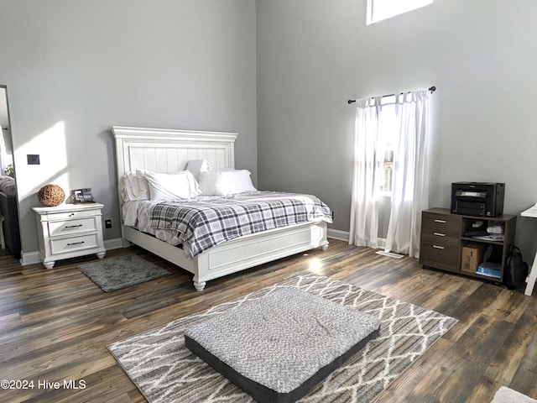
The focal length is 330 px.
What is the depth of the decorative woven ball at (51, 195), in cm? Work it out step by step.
Opposite edges: (37, 196), (65, 196)
Physical size ≈ 31.0 cm
Size in the image = 65 − 37 = 28 px
Distance = focal length × physical size / size in the image = 330 × 31.0 / 28 = 365.4 cm
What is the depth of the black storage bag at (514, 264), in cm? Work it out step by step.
Opposite edges: (515, 245), (509, 289)
Physical size ≈ 38.5 cm
Size in the image = √((515 − 509)² + (289 − 245)²) = 44 px
Distance = focal length × physical size / size in the image = 330 × 38.5 / 44 = 288.8 cm
